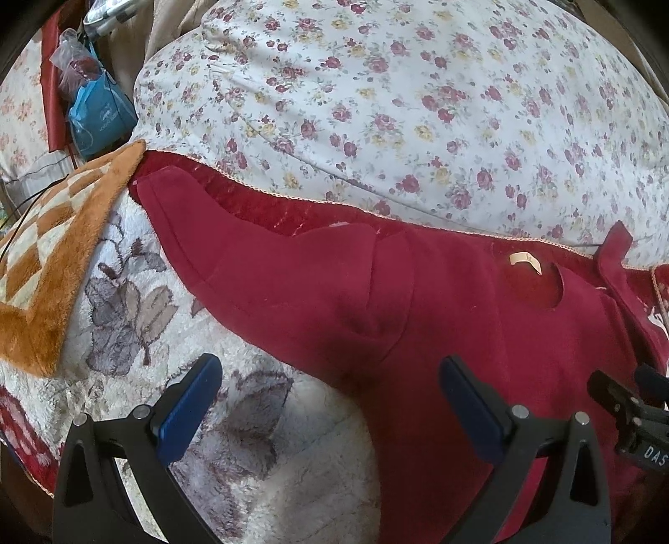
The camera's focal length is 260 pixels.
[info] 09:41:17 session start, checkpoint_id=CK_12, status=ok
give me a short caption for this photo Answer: robot grippers over a red garment
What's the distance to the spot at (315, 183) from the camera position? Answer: approx. 355 mm
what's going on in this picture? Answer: a dark red long-sleeved garment is spread out over soft, patterned bedding and fabrics, with black and blue robot grippers reaching in from the bottom and right.
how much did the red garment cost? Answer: can't tell from the photo
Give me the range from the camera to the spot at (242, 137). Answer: approx. 347 mm
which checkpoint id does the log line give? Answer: the checkpoint id is CK_12.
